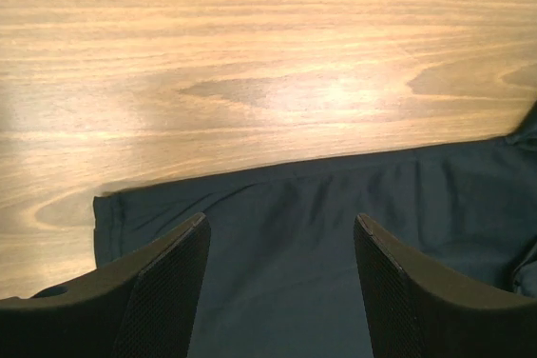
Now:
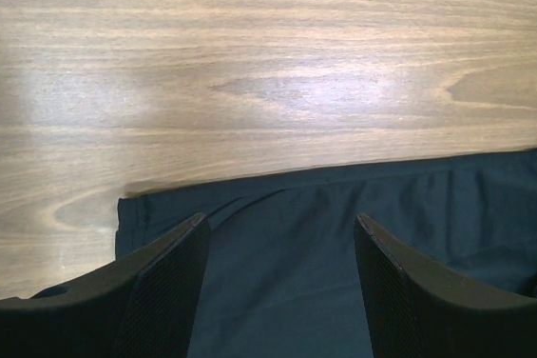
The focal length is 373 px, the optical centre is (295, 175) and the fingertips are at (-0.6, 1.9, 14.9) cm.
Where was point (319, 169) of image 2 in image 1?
[288, 164]
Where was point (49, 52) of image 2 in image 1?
[25, 65]
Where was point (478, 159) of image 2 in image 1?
[443, 149]
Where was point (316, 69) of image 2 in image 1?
[277, 70]
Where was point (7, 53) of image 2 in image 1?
out of view
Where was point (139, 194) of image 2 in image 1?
[115, 193]
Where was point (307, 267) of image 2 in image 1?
[282, 258]
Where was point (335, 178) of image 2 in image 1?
[305, 172]
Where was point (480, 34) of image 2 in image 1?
[435, 31]
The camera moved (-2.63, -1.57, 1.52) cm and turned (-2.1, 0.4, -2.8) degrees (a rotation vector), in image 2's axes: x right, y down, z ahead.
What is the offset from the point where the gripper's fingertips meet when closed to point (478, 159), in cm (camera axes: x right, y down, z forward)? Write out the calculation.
Same point in image 1: (443, 149)
Lens distortion: small
Without the rotation = (443, 149) rotated by (2.1, -0.4, 2.8) degrees = (442, 143)
Shift in x = 442 - 478 = -36 px
Pixels from centre = 442 - 295 = 147 px
Depth = (focal length × move right - pixels from centre × move ahead) / shift = (373 × (-2.63) - 147 × 1.52) / (-36) = (-980.99 - 223.44) / (-36) = -1204.43 / (-36) = 33.5 cm
Right of the camera ≈ 16.6 cm
Down from the camera ≈ -1.4 cm
From the fingertips = (right, down, depth) - fingertips = (16.6, -1.4, 33.5) - (-0.6, 1.9, 14.9) = (17.2, -3.3, 18.6) cm
If I closed now, would that point be between the fingertips? no
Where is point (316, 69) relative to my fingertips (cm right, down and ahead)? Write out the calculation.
Same point in image 1: (277, 70)
Lens distortion: small
Without the rotation = (277, 70) rotated by (2.1, -0.4, 2.8) degrees = (280, 54)
Shift in x = 280 - 316 = -36 px
Pixels from centre = 280 - 295 = -15 px
Depth = (focal length × move right - pixels from centre × move ahead) / shift = (373 × (-2.63) - (-15) × 1.52) / (-36) = (-980.99 - (-22.8)) / (-36) = -958.19 / (-36) = 26.6 cm
Right of the camera = (x - centre x) × depth / focal length = (316 - 295) × 26.6 / 373 = 1.5 cm
Down from the camera = (y - centre y) × depth / focal length = (69 - 175) × 26.6 / 373 = -7.6 cm
From the fingertips = (right, down, depth) - fingertips = (1.5, -7.6, 26.6) - (-0.6, 1.9, 14.9) = (2.1, -9.5, 11.7) cm
If I closed now, would that point be between the fingertips? no
